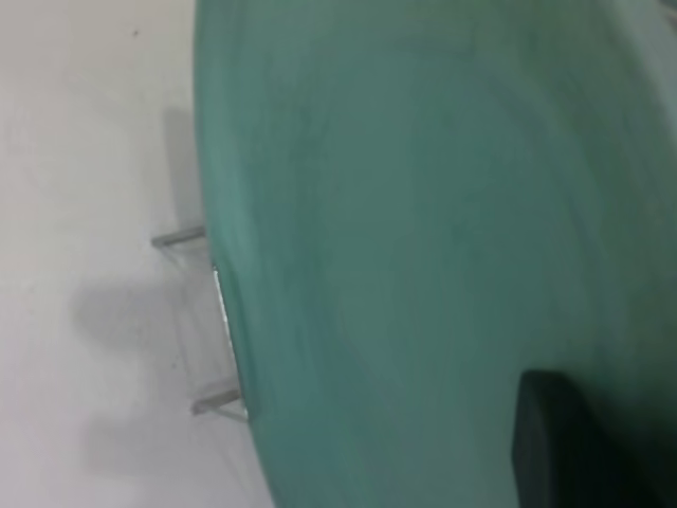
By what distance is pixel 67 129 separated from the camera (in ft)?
1.022

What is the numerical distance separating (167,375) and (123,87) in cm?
14.5

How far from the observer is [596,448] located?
9.6cm

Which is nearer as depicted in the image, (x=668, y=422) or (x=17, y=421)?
(x=668, y=422)

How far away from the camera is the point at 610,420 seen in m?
0.113

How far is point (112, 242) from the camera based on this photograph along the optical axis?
0.317 m

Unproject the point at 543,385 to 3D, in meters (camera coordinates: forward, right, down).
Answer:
(0.116, 0.038, 0.023)

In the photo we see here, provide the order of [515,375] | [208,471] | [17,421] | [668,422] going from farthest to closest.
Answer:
[208,471]
[17,421]
[515,375]
[668,422]

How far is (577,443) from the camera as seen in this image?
9.7cm

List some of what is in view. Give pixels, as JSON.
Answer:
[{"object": "green plate", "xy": [423, 211]}]

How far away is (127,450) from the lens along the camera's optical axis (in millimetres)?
315

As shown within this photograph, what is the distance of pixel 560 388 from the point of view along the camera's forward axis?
115mm

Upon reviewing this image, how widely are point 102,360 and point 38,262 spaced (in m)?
0.055

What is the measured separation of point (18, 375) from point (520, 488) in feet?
0.827

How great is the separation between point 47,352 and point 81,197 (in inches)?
2.97

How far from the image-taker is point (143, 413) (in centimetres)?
31.9

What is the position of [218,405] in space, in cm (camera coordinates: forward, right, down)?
(33.2, -5.9, 7.6)
